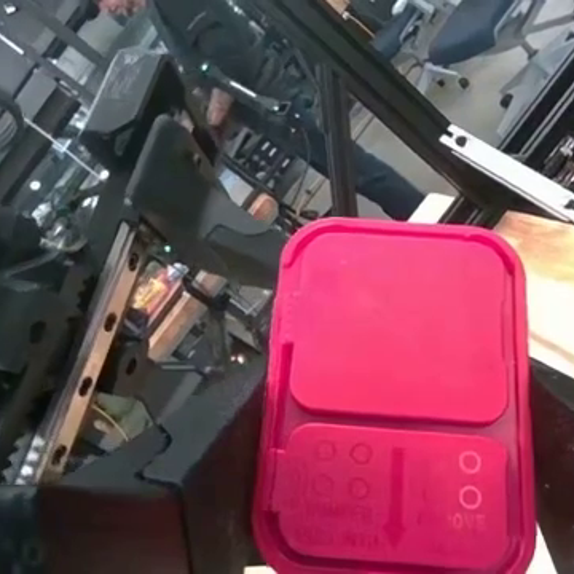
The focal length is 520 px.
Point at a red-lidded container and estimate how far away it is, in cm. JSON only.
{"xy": [394, 493], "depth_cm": 8.2}
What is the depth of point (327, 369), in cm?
8.9
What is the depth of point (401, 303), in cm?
9.3
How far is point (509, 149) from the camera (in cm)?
57.2
